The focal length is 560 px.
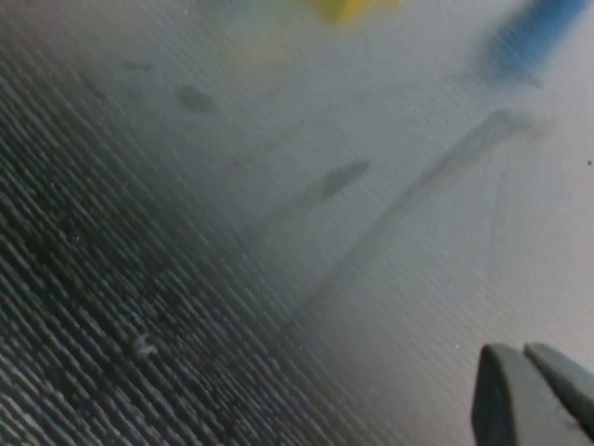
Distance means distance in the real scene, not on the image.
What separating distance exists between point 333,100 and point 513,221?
110 mm

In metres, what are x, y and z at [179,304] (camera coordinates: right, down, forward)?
(-0.041, 0.028, 0.208)

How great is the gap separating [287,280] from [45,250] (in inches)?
3.55

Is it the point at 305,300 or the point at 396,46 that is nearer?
the point at 305,300

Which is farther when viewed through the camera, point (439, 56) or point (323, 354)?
point (439, 56)

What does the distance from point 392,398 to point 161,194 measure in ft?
0.40

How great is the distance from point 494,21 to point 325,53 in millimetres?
123

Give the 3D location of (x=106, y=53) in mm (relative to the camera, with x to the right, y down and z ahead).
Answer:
(-76, -73, 236)

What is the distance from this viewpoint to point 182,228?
0.22 metres

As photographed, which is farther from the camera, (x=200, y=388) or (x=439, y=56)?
(x=439, y=56)

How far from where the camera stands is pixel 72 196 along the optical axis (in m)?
0.21

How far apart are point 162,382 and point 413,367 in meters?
0.10

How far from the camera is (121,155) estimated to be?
8.70 inches

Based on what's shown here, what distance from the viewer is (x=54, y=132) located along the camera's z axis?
216mm

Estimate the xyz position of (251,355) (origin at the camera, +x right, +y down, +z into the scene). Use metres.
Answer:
(-0.014, 0.047, 0.210)

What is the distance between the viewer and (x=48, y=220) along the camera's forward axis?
0.20 meters

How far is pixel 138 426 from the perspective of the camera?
7.49 inches

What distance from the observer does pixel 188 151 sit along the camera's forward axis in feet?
0.76

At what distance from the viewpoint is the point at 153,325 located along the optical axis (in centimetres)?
20.3

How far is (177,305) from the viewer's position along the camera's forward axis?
20.8cm
